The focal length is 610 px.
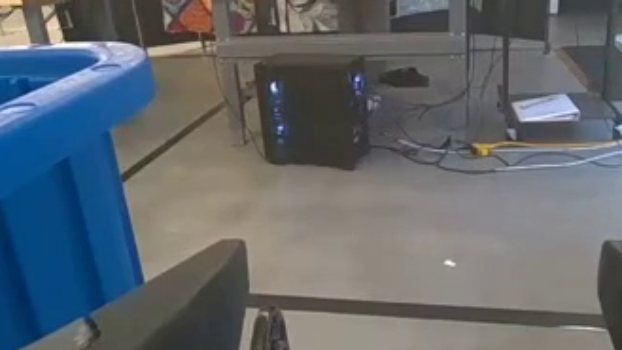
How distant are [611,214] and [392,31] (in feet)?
4.598

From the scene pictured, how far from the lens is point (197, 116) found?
3.713 meters

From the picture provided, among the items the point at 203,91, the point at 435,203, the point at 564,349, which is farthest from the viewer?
the point at 203,91

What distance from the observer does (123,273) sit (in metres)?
0.248

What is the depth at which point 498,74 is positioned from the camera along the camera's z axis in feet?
10.365

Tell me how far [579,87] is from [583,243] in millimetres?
1566

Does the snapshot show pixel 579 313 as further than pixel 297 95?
No

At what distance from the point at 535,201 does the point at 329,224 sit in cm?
81.1

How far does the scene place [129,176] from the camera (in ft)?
9.715

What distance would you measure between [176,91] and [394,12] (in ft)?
6.092

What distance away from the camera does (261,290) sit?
6.425 ft

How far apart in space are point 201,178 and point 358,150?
28.71 inches

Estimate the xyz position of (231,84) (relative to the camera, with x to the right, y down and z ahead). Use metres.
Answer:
(-0.394, -0.462, 3.154)

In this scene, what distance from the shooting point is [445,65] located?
3026 millimetres

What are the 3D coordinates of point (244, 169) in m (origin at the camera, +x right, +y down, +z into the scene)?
(-0.301, -0.028, 2.904)

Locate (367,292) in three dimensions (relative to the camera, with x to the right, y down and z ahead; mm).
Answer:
(180, 363, 1893)

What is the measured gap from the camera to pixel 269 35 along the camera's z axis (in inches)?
120.77

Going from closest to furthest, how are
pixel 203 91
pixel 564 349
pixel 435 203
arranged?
pixel 564 349 < pixel 435 203 < pixel 203 91

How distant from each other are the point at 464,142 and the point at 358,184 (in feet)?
2.026

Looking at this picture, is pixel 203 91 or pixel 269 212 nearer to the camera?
pixel 269 212

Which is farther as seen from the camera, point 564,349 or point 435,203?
point 435,203

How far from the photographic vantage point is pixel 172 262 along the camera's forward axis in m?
2.180

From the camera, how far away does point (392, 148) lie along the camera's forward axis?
2962 millimetres
